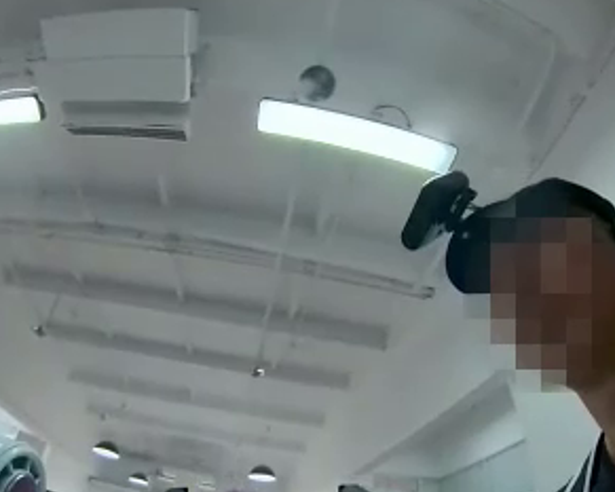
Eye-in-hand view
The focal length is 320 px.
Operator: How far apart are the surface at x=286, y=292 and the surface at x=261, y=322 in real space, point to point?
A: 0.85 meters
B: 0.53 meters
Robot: B
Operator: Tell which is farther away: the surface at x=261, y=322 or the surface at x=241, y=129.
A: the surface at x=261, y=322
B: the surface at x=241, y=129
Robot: A
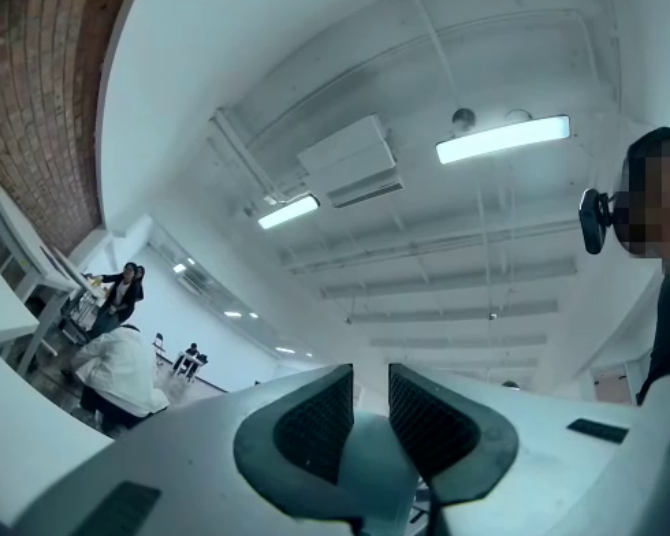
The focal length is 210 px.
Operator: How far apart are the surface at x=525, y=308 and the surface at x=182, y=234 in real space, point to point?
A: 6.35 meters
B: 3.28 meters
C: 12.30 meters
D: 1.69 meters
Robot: A
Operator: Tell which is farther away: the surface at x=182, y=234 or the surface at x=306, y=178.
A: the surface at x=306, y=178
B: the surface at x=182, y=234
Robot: B
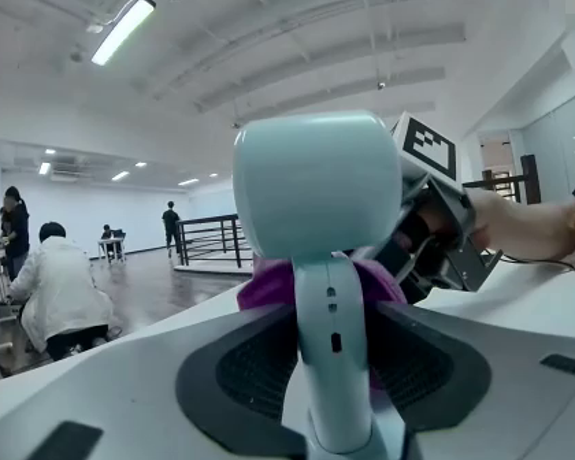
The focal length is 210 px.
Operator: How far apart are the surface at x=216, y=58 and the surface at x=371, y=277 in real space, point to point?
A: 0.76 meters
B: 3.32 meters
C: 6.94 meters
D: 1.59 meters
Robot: B
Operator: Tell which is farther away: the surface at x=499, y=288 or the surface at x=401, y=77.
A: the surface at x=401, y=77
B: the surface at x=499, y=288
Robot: A
